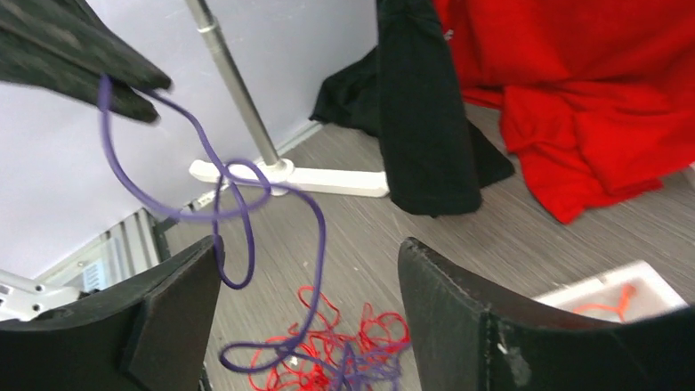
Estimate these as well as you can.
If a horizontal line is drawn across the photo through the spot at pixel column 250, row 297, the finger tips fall above it.
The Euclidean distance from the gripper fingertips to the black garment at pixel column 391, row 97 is 6.9 in.
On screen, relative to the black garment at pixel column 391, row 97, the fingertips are lower.
